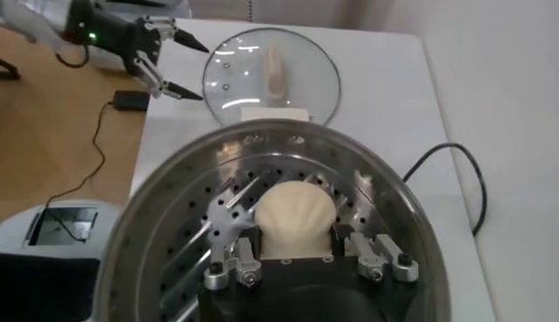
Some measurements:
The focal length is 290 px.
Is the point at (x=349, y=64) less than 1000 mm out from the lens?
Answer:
Yep
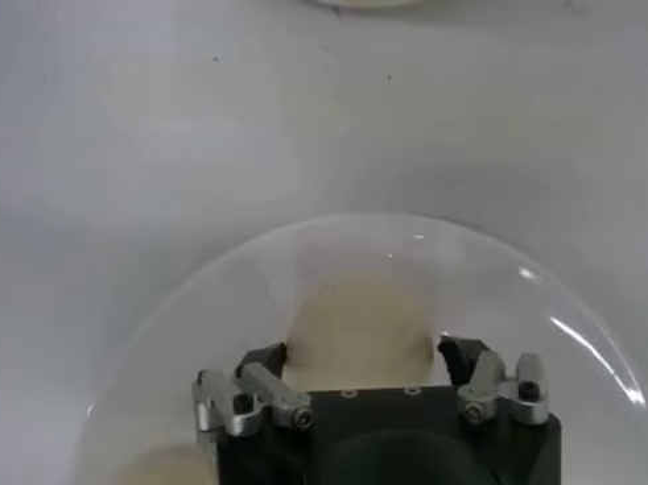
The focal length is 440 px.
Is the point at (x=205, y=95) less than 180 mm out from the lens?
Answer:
Nope
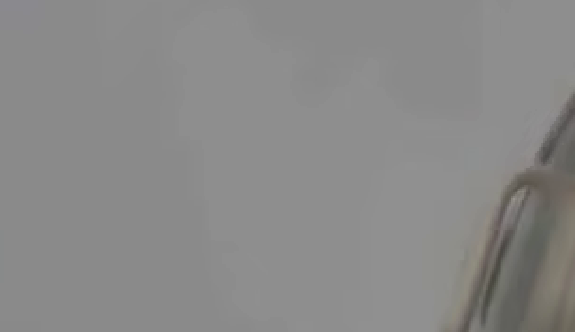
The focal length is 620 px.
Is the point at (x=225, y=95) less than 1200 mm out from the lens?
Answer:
Yep
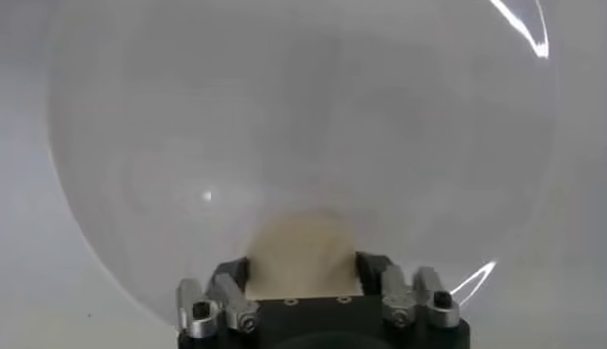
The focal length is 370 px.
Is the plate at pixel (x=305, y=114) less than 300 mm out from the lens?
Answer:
Yep
